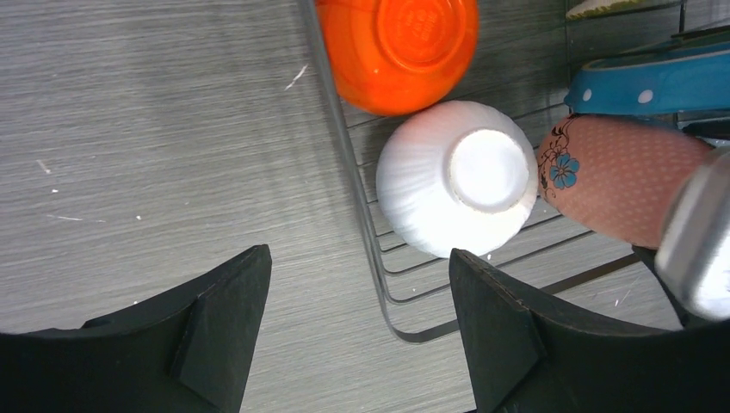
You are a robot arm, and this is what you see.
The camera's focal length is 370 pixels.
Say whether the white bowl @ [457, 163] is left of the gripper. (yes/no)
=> no
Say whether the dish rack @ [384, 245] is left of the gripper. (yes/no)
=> no
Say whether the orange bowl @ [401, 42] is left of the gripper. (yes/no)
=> no
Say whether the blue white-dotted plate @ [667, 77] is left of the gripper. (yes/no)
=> no
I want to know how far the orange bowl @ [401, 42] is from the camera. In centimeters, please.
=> 21.0 cm
